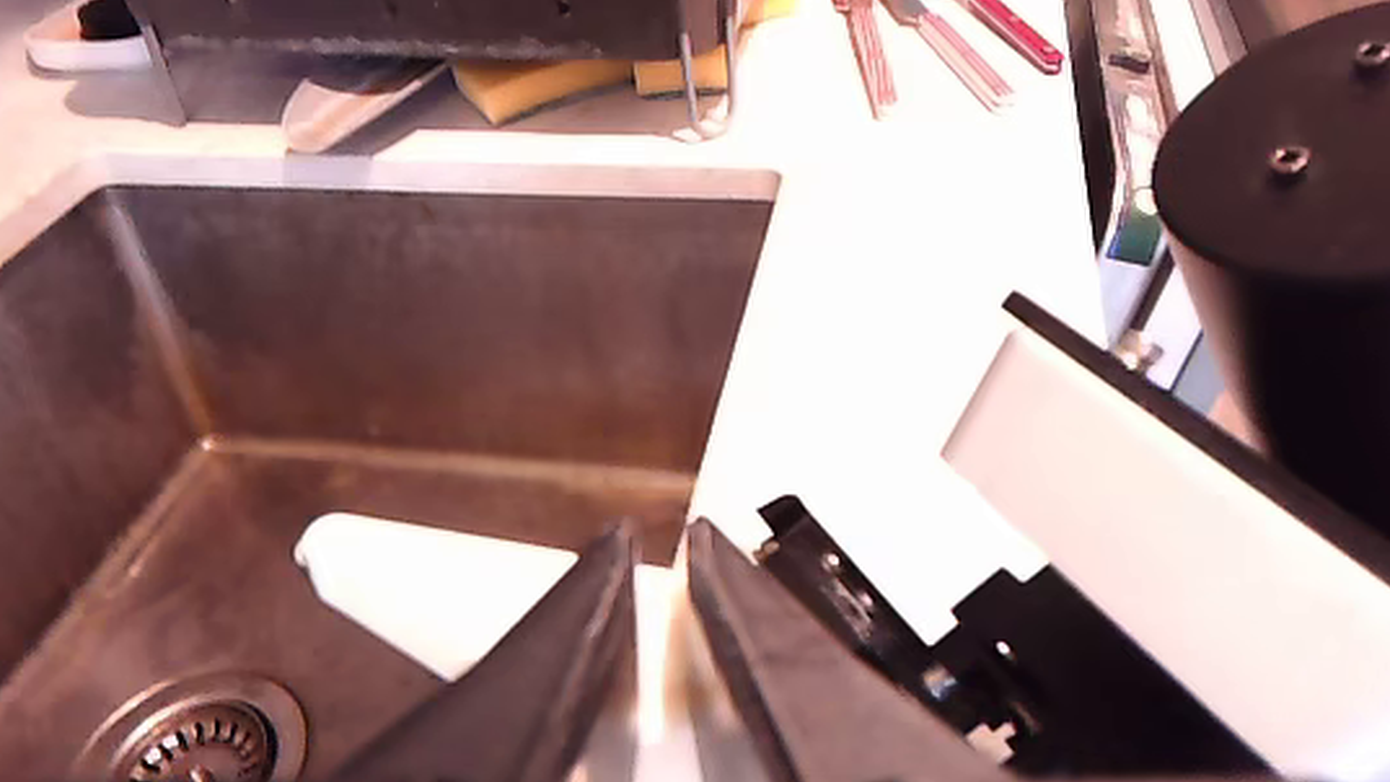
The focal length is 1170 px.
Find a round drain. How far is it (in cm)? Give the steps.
Pixel: (208, 728)
Edges: (99, 731), (304, 731)
Span in pixels = 304 - 99 = 205 px
Actual span ≈ 9.7 cm
Depth = focal length * actual span / span in pixels = 1170 * 9.7 / 205 = 55.4 cm
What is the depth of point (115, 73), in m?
0.649
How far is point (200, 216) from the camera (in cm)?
61.5
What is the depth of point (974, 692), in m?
0.186
